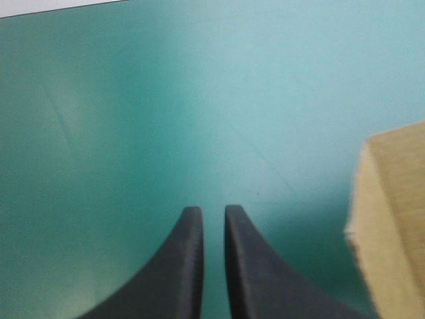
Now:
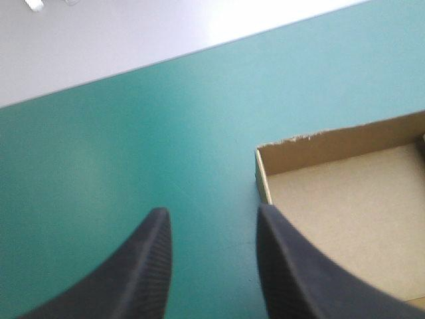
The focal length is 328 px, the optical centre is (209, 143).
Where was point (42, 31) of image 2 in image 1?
out of view
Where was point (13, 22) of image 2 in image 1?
out of view
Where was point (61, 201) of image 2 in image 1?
[100, 132]
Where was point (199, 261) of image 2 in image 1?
[265, 217]
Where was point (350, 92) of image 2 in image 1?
out of view
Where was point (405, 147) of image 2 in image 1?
out of view
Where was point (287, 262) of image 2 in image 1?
on the gripper
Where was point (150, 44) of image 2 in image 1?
out of view
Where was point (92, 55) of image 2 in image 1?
out of view
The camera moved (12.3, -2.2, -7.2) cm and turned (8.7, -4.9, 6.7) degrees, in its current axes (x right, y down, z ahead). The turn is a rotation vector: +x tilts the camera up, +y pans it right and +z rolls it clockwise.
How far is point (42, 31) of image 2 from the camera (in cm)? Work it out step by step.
Match in image 1: out of view, so can't triangulate
Estimated depth ≈ 68.4 cm
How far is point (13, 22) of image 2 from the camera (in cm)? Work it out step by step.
Match in image 1: out of view, so can't triangulate
Estimated depth ≈ 70.7 cm
